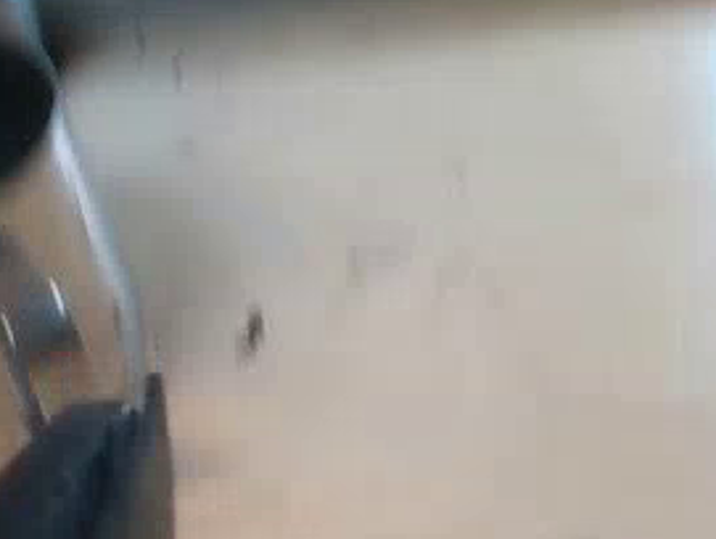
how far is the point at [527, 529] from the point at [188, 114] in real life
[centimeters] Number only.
17.0
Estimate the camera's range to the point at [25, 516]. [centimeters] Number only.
10.1
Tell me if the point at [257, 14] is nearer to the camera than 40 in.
yes
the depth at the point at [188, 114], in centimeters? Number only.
47.2
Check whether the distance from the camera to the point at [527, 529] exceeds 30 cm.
yes
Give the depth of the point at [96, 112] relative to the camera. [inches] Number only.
18.7
